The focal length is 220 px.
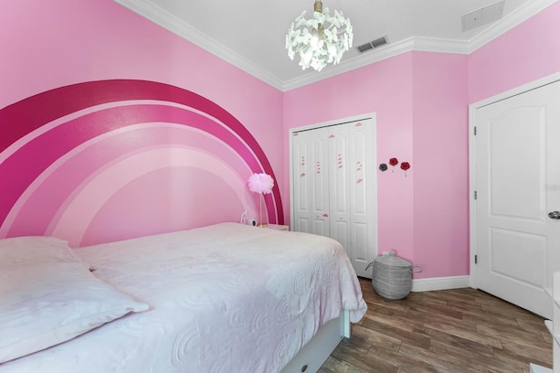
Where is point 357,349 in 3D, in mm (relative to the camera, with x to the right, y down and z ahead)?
(570, 1191, 1572)

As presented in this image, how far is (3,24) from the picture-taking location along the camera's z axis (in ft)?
4.48

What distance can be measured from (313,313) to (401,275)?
1.48 meters

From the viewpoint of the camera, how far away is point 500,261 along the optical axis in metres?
2.21

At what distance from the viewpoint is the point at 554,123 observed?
1824 millimetres

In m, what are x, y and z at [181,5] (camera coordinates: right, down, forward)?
(-0.89, -1.64, 1.99)

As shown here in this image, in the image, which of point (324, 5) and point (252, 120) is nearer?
point (324, 5)

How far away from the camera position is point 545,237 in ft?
6.19

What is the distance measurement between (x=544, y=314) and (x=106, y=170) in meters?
3.89

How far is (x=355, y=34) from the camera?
235 centimetres

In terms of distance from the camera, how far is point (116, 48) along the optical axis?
1813 mm

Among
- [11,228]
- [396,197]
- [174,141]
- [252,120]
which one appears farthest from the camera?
[252,120]

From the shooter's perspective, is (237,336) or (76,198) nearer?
(237,336)

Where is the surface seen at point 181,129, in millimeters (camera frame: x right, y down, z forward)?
(-991, -575, 2217)

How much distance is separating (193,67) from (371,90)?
212 cm

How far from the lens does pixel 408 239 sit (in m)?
2.47

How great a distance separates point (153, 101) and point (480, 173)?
137 inches

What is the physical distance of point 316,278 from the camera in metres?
1.28

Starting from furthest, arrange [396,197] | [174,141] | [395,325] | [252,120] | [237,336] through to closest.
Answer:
1. [252,120]
2. [396,197]
3. [174,141]
4. [395,325]
5. [237,336]

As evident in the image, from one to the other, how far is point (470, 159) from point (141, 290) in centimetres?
326

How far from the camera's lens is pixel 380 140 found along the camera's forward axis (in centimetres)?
266

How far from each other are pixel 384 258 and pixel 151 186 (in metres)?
2.52

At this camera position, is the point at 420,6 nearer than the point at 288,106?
Yes
